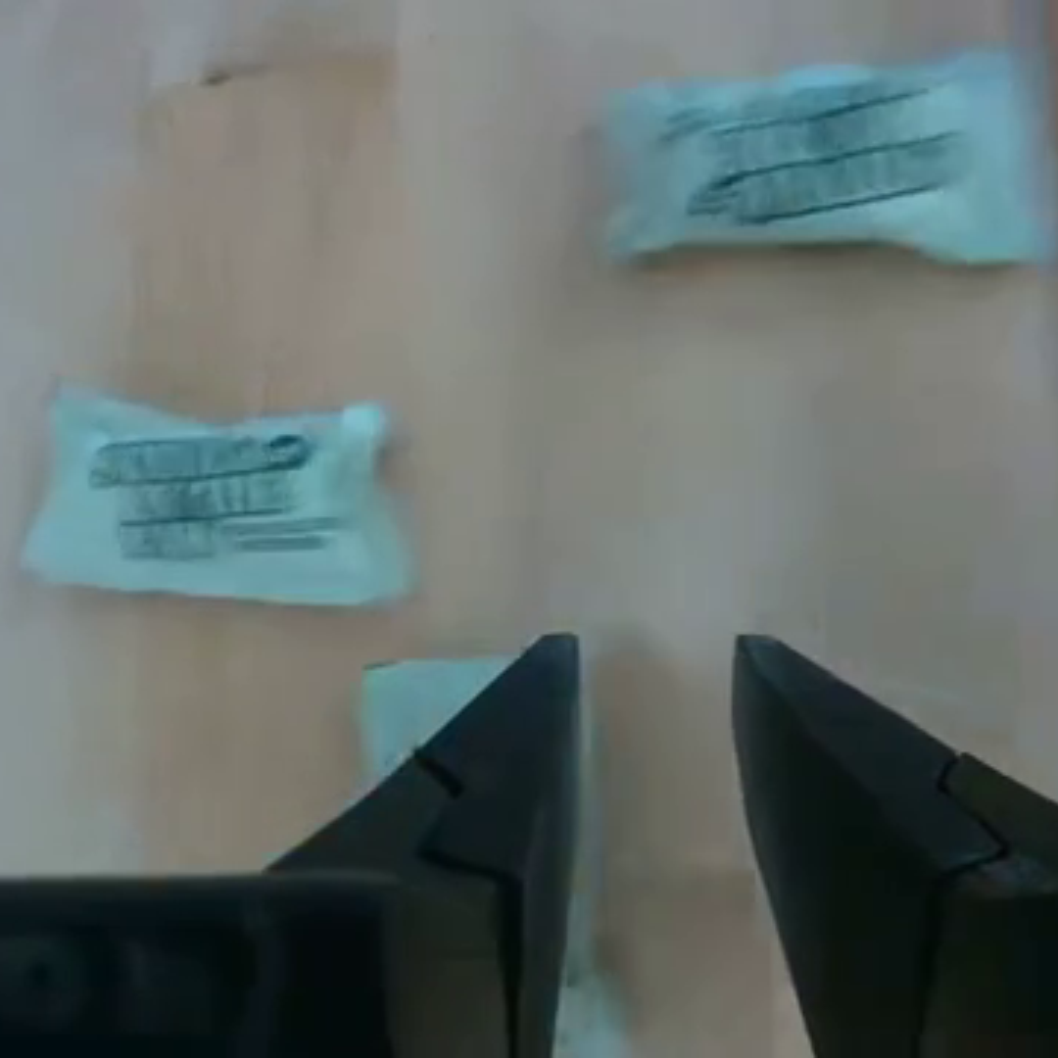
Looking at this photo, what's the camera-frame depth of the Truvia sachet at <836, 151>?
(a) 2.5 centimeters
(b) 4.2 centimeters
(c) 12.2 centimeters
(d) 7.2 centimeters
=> c
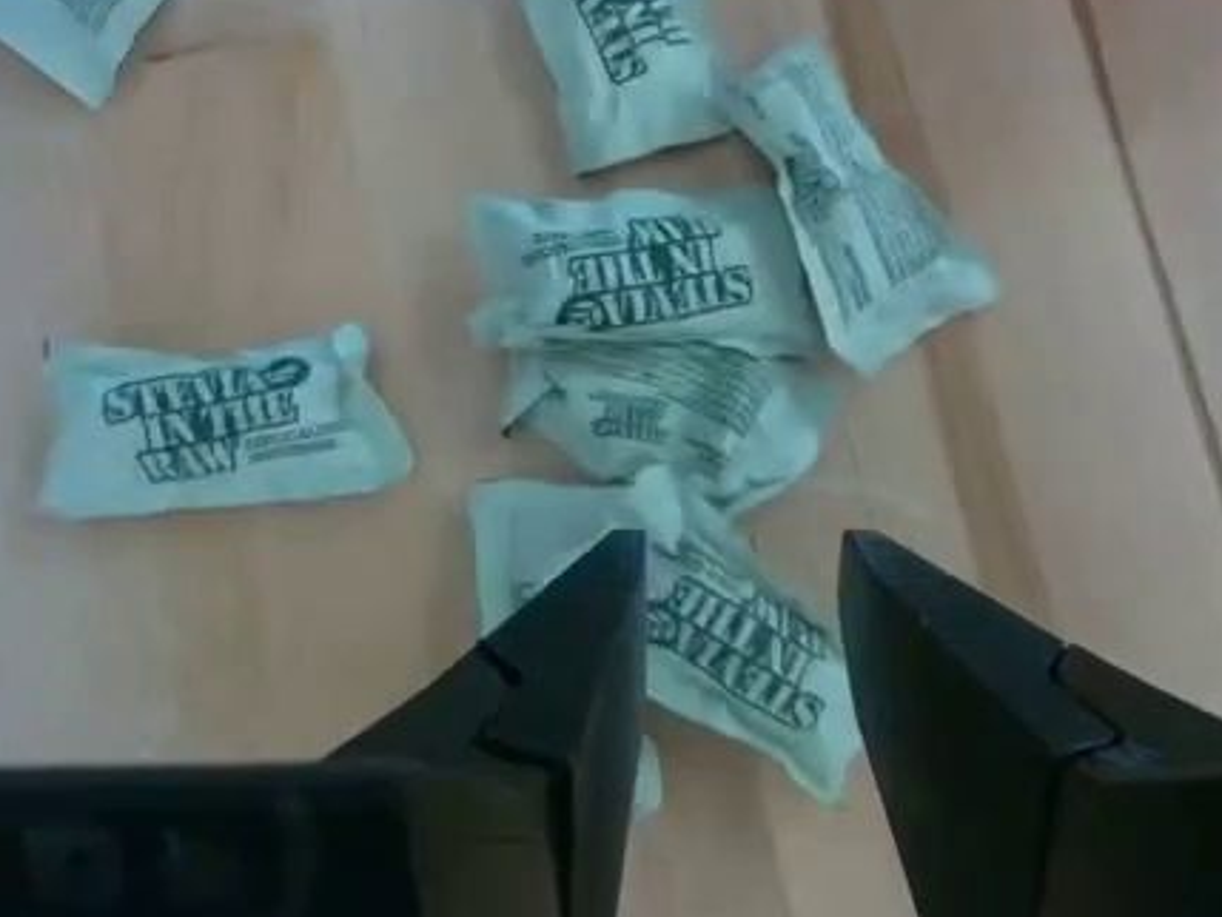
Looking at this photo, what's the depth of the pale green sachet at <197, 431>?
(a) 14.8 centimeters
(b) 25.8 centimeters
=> a
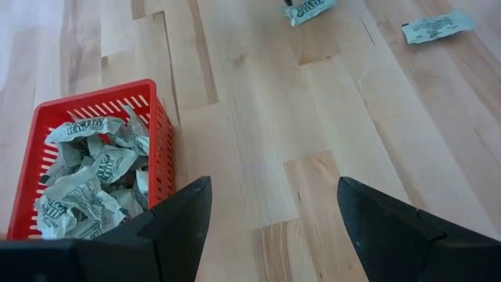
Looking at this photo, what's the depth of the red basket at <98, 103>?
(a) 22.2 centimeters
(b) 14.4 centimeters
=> a
